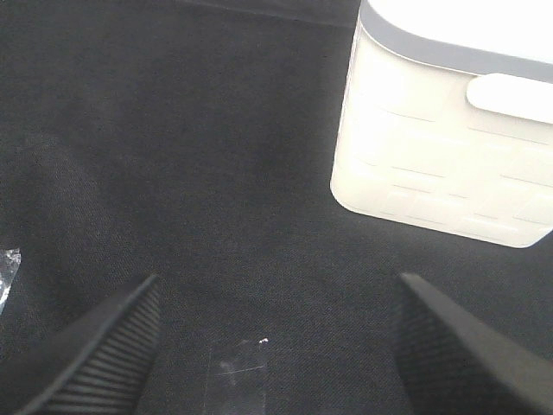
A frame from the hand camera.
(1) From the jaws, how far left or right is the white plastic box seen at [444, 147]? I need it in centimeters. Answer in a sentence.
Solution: The left-right offset of the white plastic box seen at [444, 147] with respect to the end effector is 13.6 centimeters to the right.
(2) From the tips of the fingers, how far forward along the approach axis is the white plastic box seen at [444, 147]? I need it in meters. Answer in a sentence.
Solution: Measured along the approach axis, the fingertips are short of the white plastic box seen at [444, 147] by 0.227 meters.
